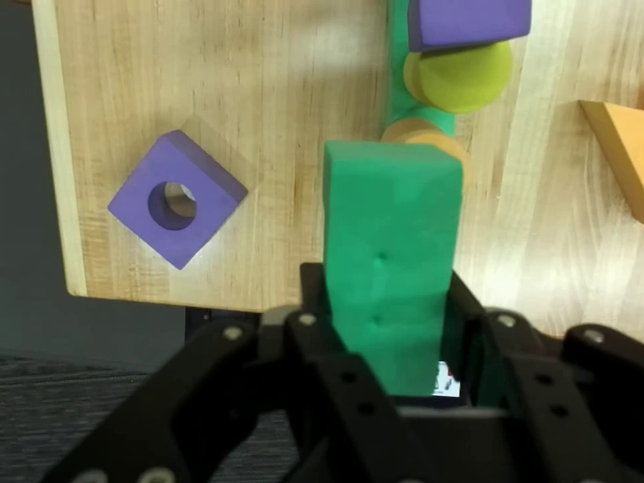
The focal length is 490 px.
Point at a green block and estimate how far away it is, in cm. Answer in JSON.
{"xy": [391, 182], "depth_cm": 14.1}
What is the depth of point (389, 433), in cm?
7.8
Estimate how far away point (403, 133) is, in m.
0.26
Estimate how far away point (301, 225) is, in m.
0.40
